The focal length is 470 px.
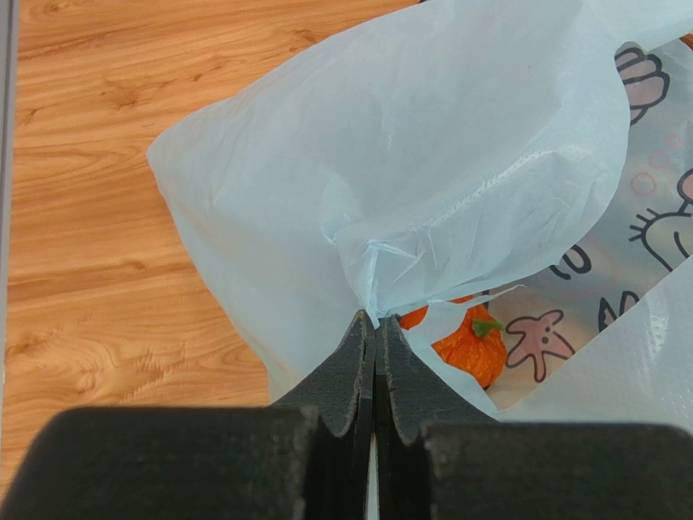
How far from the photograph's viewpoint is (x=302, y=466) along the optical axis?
1.30 inches

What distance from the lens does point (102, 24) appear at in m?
0.491

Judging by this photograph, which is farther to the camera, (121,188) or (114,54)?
(114,54)

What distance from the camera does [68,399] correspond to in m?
0.385

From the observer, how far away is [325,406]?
0.254 ft

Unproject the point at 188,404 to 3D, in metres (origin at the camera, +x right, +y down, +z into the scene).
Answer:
(-0.125, 0.115, 0.380)

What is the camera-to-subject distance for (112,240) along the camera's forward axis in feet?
1.381

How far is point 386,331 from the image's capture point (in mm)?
125

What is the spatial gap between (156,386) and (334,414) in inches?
13.79

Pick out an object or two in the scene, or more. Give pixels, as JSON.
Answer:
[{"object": "orange fruit", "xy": [471, 344]}, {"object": "plastic bag", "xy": [452, 141]}]

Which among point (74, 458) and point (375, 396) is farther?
point (375, 396)

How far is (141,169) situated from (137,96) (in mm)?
79

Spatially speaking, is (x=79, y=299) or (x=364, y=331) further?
(x=79, y=299)

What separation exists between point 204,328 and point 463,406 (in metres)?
0.344

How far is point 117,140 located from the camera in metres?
0.450

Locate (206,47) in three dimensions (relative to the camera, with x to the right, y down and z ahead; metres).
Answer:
(-0.137, -0.209, 0.471)

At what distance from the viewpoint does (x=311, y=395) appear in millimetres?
84

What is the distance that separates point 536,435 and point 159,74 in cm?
51.3
